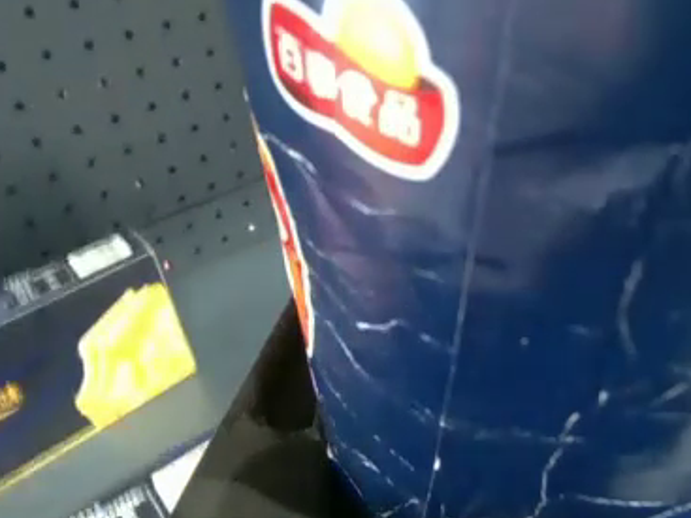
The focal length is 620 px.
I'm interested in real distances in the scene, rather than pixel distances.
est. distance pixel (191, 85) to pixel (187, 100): 0.9 centimetres.
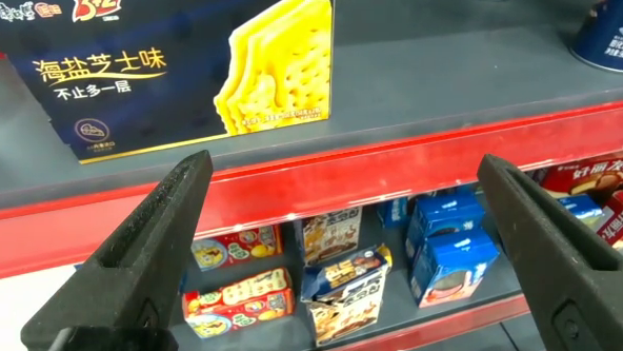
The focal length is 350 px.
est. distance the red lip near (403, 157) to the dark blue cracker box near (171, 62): 14.2 centimetres.
